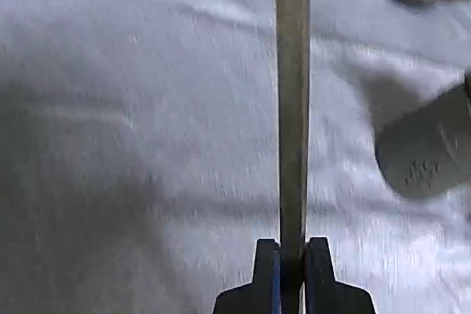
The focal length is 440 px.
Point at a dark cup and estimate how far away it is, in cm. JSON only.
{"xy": [435, 148], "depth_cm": 30.6}
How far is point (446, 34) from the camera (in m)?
0.519
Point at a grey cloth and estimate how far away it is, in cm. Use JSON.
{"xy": [19, 165], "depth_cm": 21.0}
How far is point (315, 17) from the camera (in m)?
0.390
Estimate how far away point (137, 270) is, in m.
0.223
